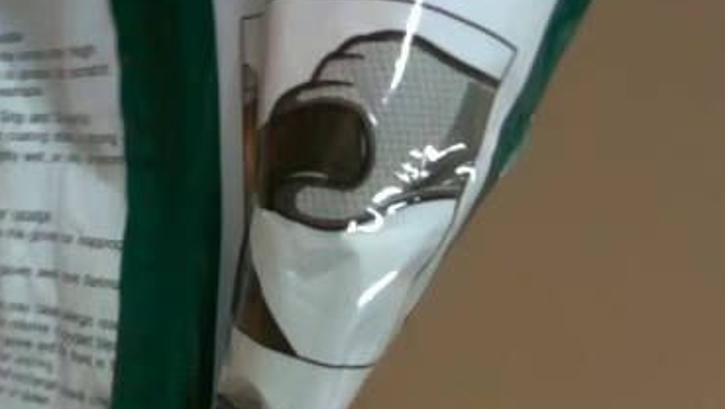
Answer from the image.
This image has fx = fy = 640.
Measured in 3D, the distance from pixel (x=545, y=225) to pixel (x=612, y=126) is 5.5 cm.
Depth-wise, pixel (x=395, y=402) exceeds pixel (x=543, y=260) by 7.9 cm.
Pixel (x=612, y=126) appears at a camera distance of 27.1 cm.
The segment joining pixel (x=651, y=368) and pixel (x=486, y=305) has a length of 8.1 cm.
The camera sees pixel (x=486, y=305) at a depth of 33.7 cm.
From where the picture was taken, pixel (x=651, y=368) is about 32.8 cm away.
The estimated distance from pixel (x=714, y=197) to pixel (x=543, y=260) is 7.4 cm.
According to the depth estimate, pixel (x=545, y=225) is 30.4 cm from the camera.
